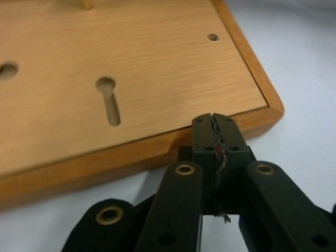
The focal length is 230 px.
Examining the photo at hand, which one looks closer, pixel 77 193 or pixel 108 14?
pixel 77 193

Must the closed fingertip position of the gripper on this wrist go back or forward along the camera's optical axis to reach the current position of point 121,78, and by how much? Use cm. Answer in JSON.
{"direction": "forward", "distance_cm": 2.0}

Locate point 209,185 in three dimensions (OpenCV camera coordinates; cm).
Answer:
(1.4, 2.0, 7.6)

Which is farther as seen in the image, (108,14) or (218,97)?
(108,14)

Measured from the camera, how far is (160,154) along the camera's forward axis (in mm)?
103

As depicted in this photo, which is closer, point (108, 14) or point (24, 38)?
point (24, 38)

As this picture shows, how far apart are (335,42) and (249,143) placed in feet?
0.395

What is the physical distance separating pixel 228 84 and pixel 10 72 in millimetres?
113

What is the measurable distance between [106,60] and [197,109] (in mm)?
61

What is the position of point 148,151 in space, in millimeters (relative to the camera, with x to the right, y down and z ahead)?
(-9, 12, 110)

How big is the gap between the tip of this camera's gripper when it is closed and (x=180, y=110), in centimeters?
2.1

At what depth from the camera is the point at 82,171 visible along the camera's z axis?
0.108 m

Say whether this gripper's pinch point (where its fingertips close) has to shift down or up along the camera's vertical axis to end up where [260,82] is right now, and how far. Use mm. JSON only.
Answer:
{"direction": "up", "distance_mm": 35}

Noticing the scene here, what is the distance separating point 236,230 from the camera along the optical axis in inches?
4.22

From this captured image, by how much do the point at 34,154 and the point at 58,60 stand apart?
0.059 m

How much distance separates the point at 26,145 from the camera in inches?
3.90

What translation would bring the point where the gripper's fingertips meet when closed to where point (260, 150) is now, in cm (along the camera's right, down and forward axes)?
(3.3, 0.7, 1.5)

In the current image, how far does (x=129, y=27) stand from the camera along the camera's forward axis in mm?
150

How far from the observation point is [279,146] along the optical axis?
0.419ft

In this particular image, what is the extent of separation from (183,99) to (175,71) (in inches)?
1.00

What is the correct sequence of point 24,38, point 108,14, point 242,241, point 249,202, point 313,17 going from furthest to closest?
point 313,17 → point 108,14 → point 24,38 → point 242,241 → point 249,202

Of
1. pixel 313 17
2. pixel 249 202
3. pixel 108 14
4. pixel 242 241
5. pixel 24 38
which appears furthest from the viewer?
pixel 313 17

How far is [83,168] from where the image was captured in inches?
4.29

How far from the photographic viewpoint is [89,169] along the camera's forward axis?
109mm

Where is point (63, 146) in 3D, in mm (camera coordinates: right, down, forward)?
(-49, 10, 112)

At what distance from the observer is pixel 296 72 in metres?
0.152

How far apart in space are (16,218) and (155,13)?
0.144 m
